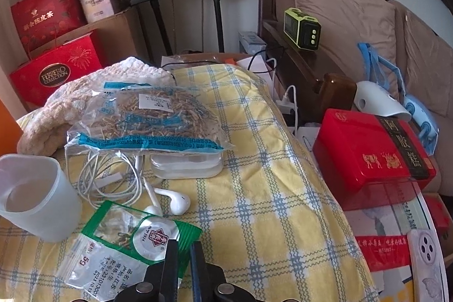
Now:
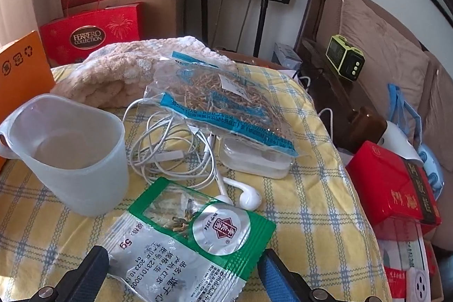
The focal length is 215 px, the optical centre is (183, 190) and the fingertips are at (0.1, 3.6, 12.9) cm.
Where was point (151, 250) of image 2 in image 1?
[104, 263]
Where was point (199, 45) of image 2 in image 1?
[139, 64]
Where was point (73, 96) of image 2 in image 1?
[32, 145]
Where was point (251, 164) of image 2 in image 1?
[180, 170]
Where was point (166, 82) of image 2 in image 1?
[90, 119]
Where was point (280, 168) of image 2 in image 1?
[209, 167]
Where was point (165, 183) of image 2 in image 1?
[109, 204]
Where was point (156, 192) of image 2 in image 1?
[103, 213]
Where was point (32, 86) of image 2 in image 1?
[3, 141]
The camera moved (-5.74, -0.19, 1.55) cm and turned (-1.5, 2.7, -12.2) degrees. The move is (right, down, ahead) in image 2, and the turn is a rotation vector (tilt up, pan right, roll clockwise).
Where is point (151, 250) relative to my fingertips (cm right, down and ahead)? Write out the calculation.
Match in image 1: (104, 263)
Lens distortion: too large to triangulate
Depth ≈ 11.3 cm
Right of the camera = (x - centre x) * depth / focal length = (151 - 183) * 11.3 / 215 = -1.7 cm
Down from the camera = (y - centre y) * depth / focal length = (250 - 190) * 11.3 / 215 = 3.2 cm
Offset = (right, down, depth) - fingertips = (-1.7, 3.2, 11.3) - (0.1, 3.6, 12.9) = (-1.8, -0.4, -1.6) cm
Would the fingertips close on that exact spot? yes
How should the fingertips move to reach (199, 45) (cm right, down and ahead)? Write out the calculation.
Match in image 1: (139, 64)
Lens distortion: too large to triangulate
Depth ≈ 24.1 cm
Right of the camera ≈ 2.2 cm
Down from the camera ≈ -19.4 cm
Offset = (right, down, depth) - fingertips = (2.2, -19.4, 24.1) - (0.1, 3.6, 12.9) = (2.1, -23.0, 11.2) cm
Would the fingertips close on that exact spot? no
